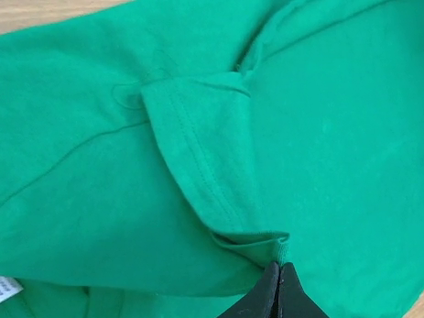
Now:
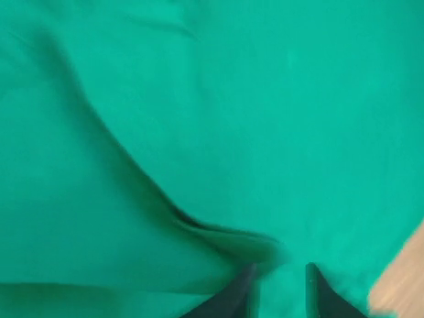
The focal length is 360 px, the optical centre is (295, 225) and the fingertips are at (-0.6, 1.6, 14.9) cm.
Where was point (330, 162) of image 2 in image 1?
[356, 214]
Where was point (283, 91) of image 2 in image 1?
[318, 151]
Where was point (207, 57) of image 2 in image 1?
[257, 121]
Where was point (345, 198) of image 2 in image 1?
[369, 247]
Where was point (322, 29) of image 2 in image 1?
[351, 102]
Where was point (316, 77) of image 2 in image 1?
[345, 140]
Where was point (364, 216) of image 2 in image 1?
[385, 264]
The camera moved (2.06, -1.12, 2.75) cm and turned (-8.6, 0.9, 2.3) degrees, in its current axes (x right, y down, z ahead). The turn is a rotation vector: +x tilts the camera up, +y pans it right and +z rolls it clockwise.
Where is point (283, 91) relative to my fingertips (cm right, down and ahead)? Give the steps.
Same point in image 1: (318, 151)
Lens distortion: small
Without the rotation = (318, 151) rotated by (8.6, -0.9, -2.3) degrees = (309, 92)
Parallax in x = 309 - 283 = 26 px
Pixels from centre = 309 - 295 = 14 px
Depth = (focal length * move right - pixels from centre * move ahead) / parallax = (360 * 2.06 - 14 * 2.75) / 26 = (741.6 - 38.5) / 26 = 703.1 / 26 = 27.0 cm
Right of the camera = (x - centre x) * depth / focal length = (283 - 295) * 27.0 / 360 = -0.9 cm
Down from the camera = (y - centre y) * depth / focal length = (91 - 225) * 27.0 / 360 = -10.1 cm
From the fingertips = (right, down, depth) - fingertips = (-0.9, -10.1, 27.0) - (-0.6, 1.6, 14.9) = (-0.3, -11.7, 12.1) cm
If I closed now, would that point be between the fingertips? no
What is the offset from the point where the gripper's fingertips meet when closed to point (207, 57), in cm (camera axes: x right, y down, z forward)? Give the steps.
Same point in image 1: (257, 121)
Lens distortion: small
Without the rotation = (257, 121) rotated by (8.6, -0.9, -2.3) degrees = (243, 61)
Parallax in x = 243 - 207 = 36 px
Pixels from centre = 243 - 295 = -52 px
Depth = (focal length * move right - pixels from centre * move ahead) / parallax = (360 * 2.06 - (-52) * 2.75) / 36 = (741.6 - (-143)) / 36 = 884.6 / 36 = 24.6 cm
Right of the camera = (x - centre x) * depth / focal length = (207 - 295) * 24.6 / 360 = -6.0 cm
Down from the camera = (y - centre y) * depth / focal length = (57 - 225) * 24.6 / 360 = -11.5 cm
From the fingertips = (right, down, depth) - fingertips = (-6.0, -11.5, 24.6) - (-0.6, 1.6, 14.9) = (-5.4, -13.1, 9.7) cm
If I closed now, would that point be between the fingertips? no
